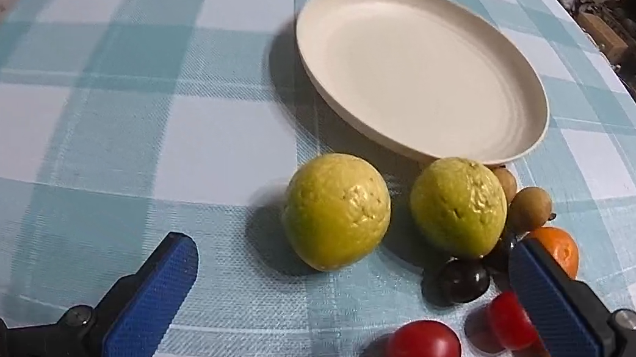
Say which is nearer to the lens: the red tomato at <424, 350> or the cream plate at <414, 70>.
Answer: red tomato
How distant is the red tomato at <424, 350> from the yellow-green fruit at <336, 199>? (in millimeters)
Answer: 72
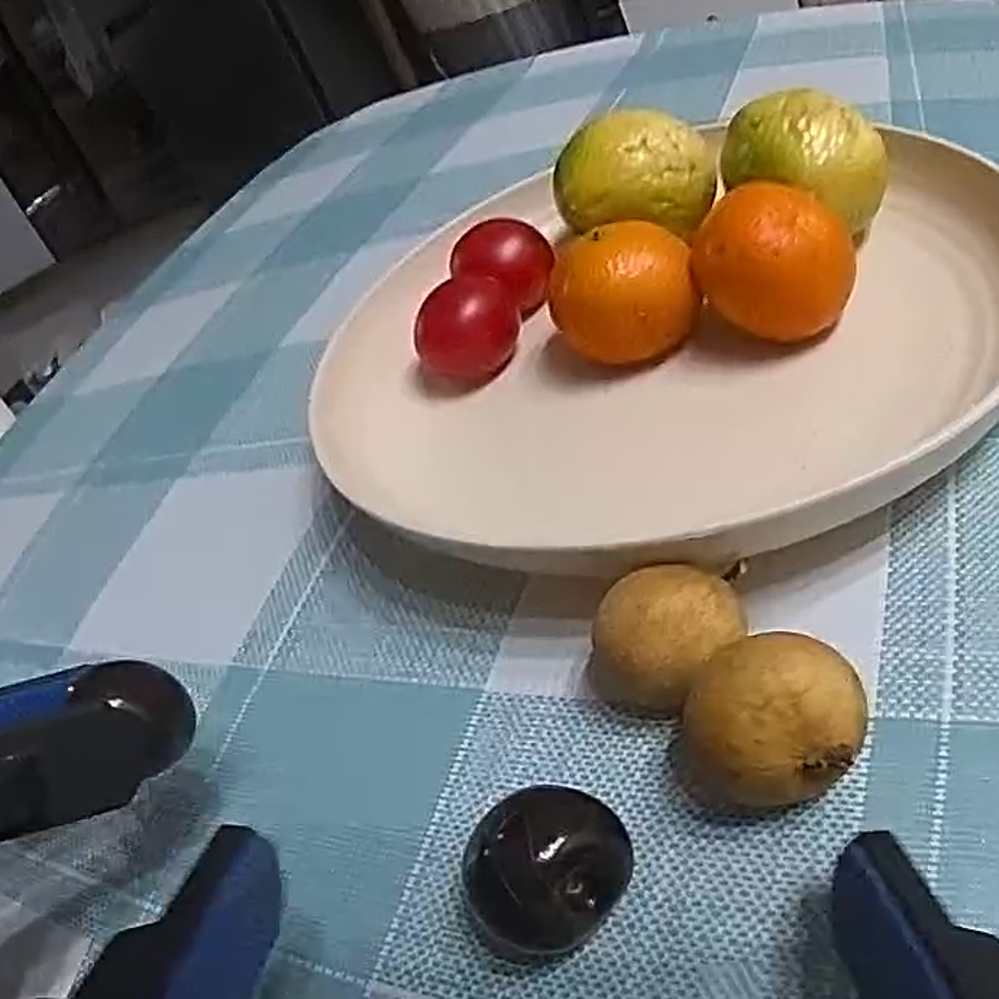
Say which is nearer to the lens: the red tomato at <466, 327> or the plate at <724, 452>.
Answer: plate
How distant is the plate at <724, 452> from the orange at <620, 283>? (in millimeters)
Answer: 50
